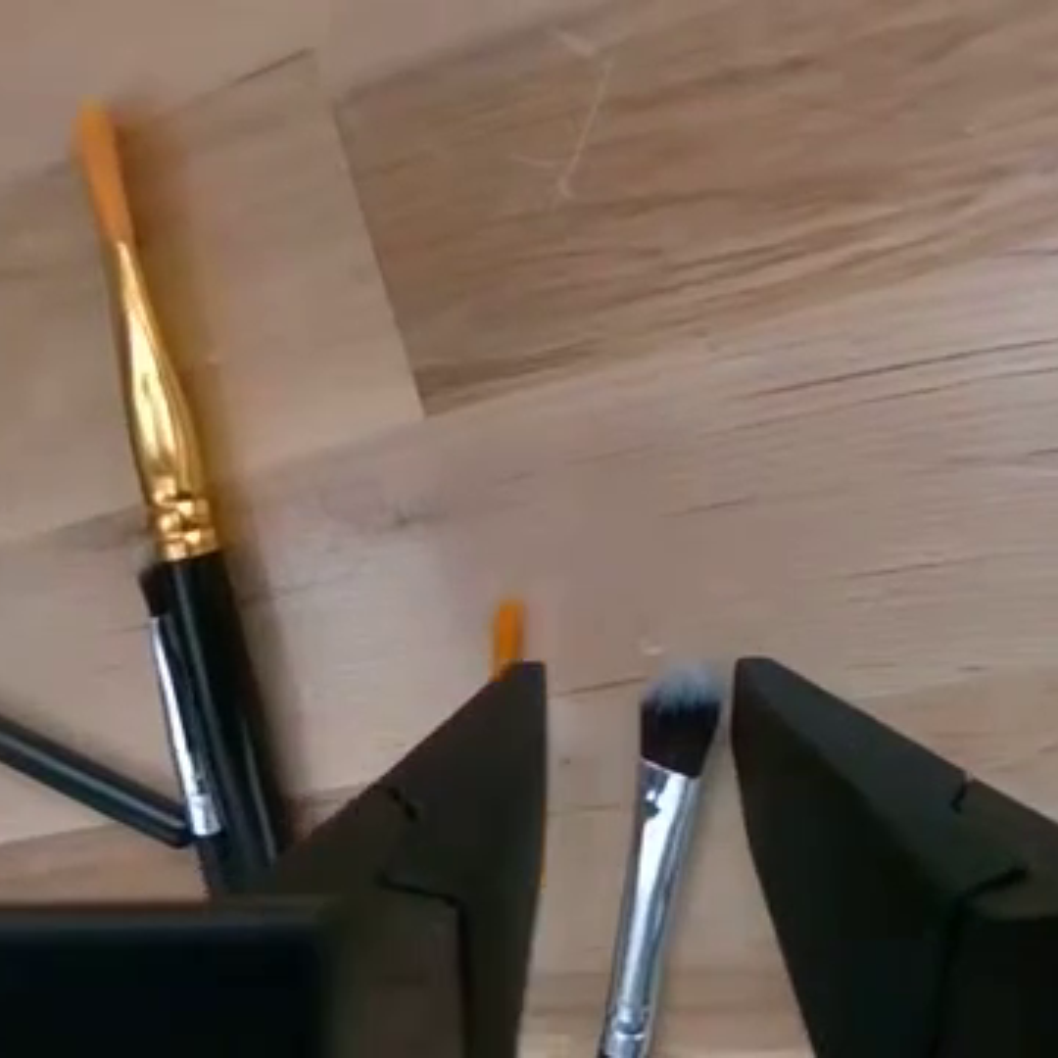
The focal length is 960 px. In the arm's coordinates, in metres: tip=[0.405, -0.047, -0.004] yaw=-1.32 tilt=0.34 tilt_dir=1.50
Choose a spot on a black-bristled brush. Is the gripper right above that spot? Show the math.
Black-bristled brush: pixel (680, 706)
Going straight down, the gripper lands at: (667, 675)
Error right in the picture ≈ 0.001 m
Error up in the picture ≈ -0.004 m
Picture right, in the arm's axes = (cos(yaw), sin(yaw)) = (cos(-1.32), sin(-1.32)) = (0.248, -0.969)
Picture up, in the arm's axes = (-sin(yaw), cos(yaw)) = (0.969, 0.248)
Move = error right × picture right + error up × picture up = 0.001 × (0.248, -0.969) + (-0.004) × (0.969, 0.248) = (-0.004, -0.002) m
Goal = tip + move = (0.405, -0.047) + (-0.004, -0.002) = (0.401, -0.049) m
Length of the move = √((-0.004)² + (-0.002)²) = 0.004 m
Lined up (within 0.02 m)? 0.004 < 0.02, so yes
